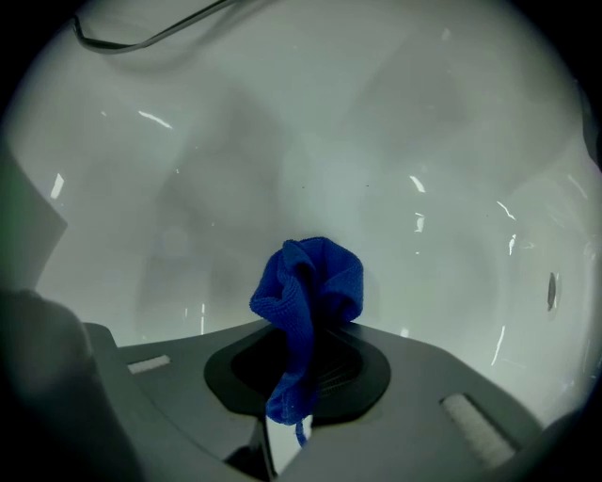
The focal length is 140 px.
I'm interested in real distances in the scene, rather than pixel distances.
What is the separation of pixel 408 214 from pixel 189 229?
0.193 meters

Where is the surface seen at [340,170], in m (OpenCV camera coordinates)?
(0.034, -0.061, 0.109)

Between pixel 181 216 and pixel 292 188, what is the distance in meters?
0.109

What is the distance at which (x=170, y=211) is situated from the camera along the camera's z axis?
10.9 centimetres

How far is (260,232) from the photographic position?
0.368ft

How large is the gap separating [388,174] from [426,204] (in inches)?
1.71

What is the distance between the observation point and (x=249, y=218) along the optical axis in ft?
0.370

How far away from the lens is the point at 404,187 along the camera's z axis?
10.1 centimetres

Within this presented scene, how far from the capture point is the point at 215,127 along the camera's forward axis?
109 mm

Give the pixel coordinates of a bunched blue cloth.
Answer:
[310, 283]

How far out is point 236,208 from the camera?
113 mm

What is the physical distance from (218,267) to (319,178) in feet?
0.376

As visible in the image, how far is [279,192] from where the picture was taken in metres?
0.112

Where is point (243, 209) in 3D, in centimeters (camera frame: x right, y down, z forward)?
(-4.9, -2.8, 11.3)

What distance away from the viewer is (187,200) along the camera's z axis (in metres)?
0.111
